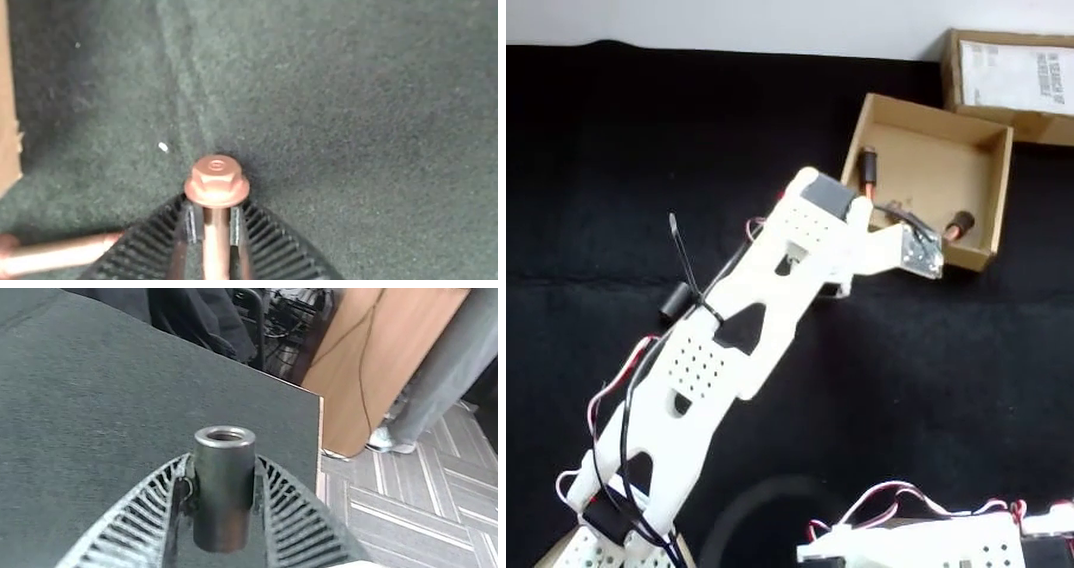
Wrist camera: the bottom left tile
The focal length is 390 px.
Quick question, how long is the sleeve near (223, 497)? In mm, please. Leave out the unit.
42
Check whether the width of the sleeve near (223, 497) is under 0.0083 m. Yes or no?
no
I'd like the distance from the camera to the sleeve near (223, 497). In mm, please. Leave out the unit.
124
